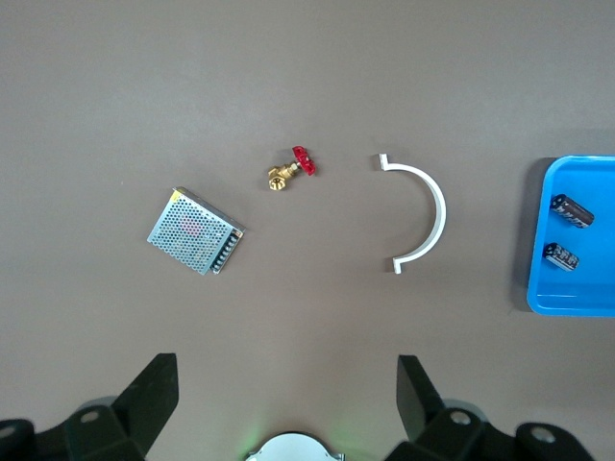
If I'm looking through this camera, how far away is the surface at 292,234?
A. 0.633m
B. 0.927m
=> A
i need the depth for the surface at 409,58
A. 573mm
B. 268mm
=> A
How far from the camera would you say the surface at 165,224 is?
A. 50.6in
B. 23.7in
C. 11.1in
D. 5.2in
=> B
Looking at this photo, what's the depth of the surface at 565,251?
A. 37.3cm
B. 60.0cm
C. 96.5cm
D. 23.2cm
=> B
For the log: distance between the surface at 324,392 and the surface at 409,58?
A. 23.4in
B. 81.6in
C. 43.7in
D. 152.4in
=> A
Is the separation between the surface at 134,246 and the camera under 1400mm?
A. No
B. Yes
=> B
